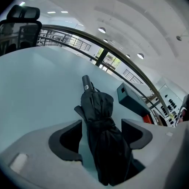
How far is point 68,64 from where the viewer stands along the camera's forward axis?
1.009 feet

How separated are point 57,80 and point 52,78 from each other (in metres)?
0.022

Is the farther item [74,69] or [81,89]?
[74,69]

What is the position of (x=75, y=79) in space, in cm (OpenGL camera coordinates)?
(-8.5, 6.7, -24.4)

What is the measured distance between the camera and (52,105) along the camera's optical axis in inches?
5.06

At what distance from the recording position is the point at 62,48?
480 millimetres

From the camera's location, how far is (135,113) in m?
0.278

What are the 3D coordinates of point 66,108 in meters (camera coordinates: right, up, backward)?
(-0.076, -0.037, -0.144)

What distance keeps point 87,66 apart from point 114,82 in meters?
0.266

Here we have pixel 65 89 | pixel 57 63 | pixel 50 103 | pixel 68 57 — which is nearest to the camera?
pixel 50 103

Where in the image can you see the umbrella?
[101, 110]

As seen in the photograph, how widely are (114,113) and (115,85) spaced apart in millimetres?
290

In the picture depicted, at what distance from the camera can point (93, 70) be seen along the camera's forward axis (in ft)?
1.376

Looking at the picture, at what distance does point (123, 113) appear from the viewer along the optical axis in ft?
0.784

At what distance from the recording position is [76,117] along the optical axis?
0.140 metres

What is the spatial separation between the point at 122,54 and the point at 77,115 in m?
0.717

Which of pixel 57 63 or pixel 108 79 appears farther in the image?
pixel 108 79

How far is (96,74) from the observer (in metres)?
0.403
